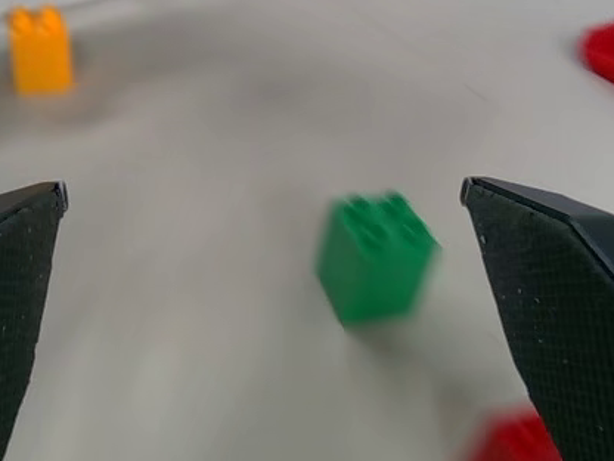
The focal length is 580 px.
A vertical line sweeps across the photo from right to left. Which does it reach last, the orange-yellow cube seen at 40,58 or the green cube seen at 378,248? the orange-yellow cube
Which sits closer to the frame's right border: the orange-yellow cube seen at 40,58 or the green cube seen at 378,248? the green cube
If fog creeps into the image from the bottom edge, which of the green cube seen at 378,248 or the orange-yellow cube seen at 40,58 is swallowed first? the green cube
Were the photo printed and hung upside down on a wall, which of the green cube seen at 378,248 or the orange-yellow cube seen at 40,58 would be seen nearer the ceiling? the green cube
